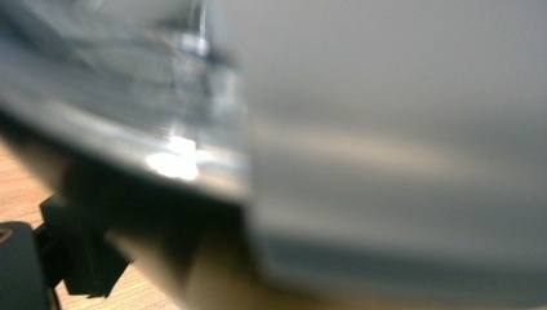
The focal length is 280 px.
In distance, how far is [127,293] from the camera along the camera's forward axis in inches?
6.45

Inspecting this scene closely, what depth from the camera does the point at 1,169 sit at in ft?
0.698

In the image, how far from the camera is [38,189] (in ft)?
0.671

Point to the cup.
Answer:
[195,129]

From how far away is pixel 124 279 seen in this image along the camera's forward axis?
0.169m

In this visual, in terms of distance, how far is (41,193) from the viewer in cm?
20.3

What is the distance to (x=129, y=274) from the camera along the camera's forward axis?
0.563ft
